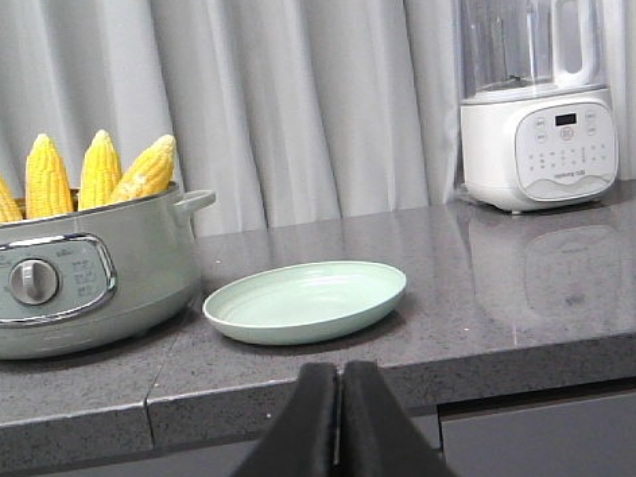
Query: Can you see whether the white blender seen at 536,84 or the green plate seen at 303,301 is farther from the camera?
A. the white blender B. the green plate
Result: A
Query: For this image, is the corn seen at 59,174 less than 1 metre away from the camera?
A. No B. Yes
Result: B
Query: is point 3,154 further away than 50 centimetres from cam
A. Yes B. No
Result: A
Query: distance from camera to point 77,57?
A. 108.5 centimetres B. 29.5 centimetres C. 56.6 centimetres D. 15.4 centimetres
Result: A
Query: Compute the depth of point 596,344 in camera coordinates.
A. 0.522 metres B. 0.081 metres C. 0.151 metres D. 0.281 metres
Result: A
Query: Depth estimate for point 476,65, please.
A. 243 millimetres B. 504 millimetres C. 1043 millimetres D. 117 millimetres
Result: C
